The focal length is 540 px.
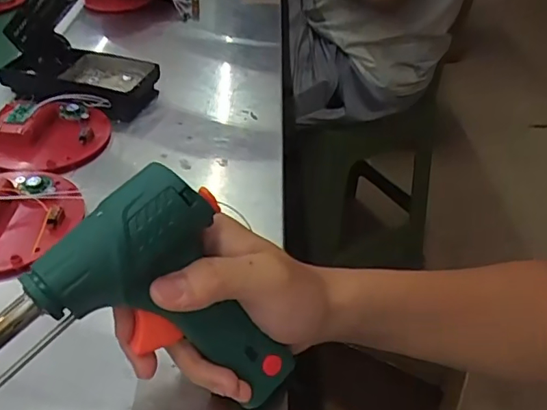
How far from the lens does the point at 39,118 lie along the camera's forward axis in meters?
0.517

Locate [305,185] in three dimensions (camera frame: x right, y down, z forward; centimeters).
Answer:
(7.7, -4.8, 130.9)

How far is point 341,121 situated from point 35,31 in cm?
62.5

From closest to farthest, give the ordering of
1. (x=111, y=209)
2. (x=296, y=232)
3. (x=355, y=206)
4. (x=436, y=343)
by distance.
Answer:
(x=111, y=209) < (x=436, y=343) < (x=296, y=232) < (x=355, y=206)

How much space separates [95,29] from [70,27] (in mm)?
44

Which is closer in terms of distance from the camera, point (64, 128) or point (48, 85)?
point (64, 128)

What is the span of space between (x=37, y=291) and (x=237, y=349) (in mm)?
110

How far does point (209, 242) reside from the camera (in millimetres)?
276

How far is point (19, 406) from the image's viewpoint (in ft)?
1.239

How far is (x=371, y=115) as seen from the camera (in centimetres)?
108.7

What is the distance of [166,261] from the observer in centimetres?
25.0

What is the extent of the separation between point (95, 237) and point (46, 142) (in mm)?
308

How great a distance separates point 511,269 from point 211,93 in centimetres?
162.9

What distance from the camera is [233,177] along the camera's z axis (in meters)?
0.478

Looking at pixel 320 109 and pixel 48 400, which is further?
pixel 320 109

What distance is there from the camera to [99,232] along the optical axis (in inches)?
9.34

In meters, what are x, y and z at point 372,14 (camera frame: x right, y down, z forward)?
(0.172, -0.334, 0.964)

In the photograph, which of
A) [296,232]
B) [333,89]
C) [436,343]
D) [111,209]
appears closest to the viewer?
[111,209]

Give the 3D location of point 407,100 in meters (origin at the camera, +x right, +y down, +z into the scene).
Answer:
(0.262, -0.204, 1.080)

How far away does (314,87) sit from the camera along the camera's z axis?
40.37 inches

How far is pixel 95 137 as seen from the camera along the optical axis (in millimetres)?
520

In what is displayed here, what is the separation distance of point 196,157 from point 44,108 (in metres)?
0.166

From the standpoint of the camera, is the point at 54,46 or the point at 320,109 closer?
the point at 54,46
